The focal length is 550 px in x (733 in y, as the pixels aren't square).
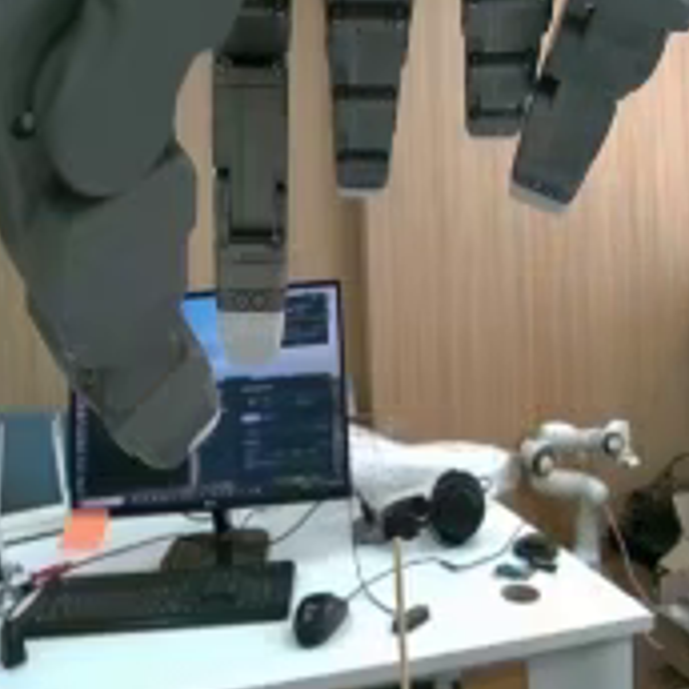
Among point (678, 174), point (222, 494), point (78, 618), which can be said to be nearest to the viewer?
point (78, 618)

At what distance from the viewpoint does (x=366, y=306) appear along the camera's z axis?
275.8cm

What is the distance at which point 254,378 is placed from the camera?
3.529 ft

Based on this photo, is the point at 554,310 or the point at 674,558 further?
the point at 554,310

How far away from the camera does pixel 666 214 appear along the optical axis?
297.0cm

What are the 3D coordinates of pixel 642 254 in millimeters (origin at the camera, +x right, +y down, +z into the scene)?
(1597, -364, 2951)

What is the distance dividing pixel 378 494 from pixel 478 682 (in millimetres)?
1180

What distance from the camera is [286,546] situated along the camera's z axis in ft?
3.60

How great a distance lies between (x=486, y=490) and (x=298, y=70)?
7.314ft

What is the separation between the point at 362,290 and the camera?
2830 millimetres

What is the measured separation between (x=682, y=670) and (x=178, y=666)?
2058 millimetres

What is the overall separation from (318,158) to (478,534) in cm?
210.3

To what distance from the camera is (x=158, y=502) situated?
3.453ft

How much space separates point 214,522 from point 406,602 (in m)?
0.45

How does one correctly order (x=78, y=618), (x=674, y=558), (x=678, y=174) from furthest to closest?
(x=678, y=174), (x=674, y=558), (x=78, y=618)

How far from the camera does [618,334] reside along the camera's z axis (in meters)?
2.94

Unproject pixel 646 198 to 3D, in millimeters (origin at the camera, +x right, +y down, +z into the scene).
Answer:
(1619, -591, 2948)

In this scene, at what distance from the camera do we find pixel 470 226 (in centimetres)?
277.3

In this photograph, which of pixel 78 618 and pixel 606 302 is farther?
pixel 606 302

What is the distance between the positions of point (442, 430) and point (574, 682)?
1.98 meters

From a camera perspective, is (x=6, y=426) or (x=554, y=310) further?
(x=554, y=310)

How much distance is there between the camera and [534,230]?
283.3 cm

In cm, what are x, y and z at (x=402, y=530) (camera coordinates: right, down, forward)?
(11.3, 27.4, 107.6)
